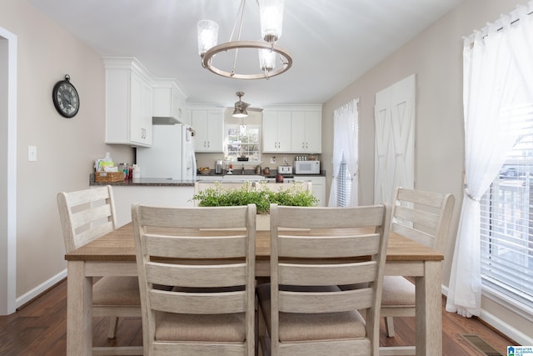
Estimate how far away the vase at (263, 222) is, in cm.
149.6
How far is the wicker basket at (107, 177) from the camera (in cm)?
326.6
